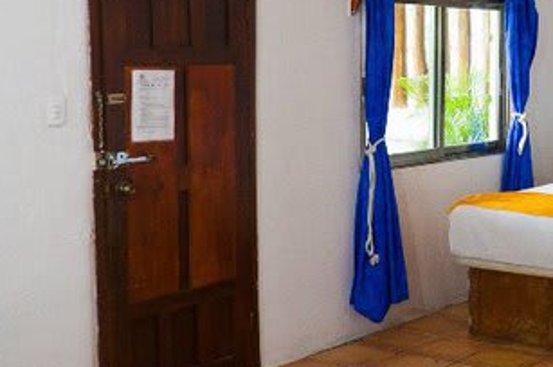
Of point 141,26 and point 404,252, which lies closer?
point 141,26

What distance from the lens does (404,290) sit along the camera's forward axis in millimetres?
5608

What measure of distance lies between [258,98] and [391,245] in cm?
117

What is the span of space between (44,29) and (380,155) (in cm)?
205

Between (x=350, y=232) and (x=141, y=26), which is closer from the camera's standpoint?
(x=141, y=26)

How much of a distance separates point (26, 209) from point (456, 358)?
7.39 ft

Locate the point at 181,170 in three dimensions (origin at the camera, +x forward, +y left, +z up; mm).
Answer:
(4595, 404, 61)

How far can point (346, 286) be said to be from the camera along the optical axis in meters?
5.50

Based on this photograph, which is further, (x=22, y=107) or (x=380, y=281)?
(x=380, y=281)

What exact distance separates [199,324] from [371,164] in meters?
1.29

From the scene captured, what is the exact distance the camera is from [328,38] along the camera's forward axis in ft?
17.1

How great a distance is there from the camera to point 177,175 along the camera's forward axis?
4.59m

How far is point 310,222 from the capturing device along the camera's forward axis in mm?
5259

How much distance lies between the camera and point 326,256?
5375 mm

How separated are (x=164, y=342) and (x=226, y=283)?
406 millimetres

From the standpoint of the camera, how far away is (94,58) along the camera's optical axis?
4.22 metres

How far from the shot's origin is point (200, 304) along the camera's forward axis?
4.77m

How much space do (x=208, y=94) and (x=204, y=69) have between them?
0.37 feet

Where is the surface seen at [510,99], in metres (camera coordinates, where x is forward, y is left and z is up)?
(6.52, -1.47, 0.53)

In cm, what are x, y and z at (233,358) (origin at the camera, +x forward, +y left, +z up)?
(495, 19, -80)

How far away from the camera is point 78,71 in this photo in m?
4.18
